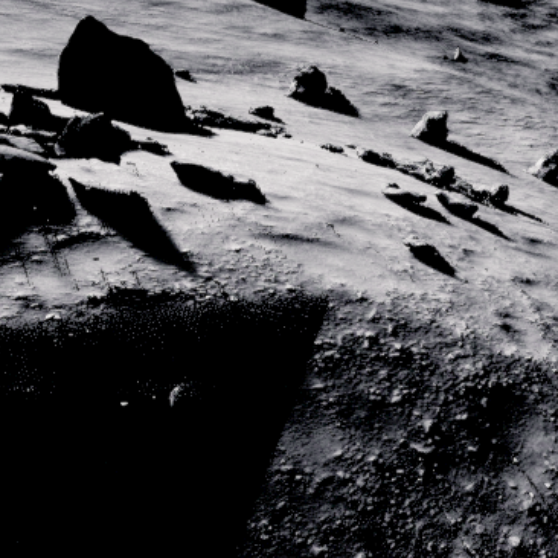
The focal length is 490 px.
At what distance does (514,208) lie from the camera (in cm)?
1670

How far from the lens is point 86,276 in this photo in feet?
13.9

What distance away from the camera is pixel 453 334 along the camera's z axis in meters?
4.85

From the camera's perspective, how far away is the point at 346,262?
5.78 metres

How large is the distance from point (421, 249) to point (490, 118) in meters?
44.5

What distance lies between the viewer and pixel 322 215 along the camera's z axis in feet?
24.6

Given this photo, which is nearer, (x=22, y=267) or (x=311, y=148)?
(x=22, y=267)

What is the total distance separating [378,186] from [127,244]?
769cm

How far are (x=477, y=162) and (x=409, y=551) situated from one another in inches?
1252

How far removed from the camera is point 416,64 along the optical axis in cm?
6493

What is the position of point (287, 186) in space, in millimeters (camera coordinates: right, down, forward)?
(198, -1595, 8679)

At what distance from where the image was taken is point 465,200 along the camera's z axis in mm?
10786

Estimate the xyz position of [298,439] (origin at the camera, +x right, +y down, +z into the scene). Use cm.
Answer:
(16, 121, 361)

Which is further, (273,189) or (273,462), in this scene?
(273,189)

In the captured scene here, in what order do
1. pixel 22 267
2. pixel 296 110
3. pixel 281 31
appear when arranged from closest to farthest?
pixel 22 267 → pixel 296 110 → pixel 281 31

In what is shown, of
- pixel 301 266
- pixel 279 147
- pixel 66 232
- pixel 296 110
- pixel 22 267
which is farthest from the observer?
pixel 296 110

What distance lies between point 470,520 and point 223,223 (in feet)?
13.5

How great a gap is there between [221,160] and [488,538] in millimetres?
7936

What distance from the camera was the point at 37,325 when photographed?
12.0ft

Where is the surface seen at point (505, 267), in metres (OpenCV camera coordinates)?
(3.78, -0.20, 7.72)

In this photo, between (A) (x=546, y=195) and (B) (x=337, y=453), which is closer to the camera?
(B) (x=337, y=453)

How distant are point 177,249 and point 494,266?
5.21 metres

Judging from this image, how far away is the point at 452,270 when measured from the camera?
6.70 m
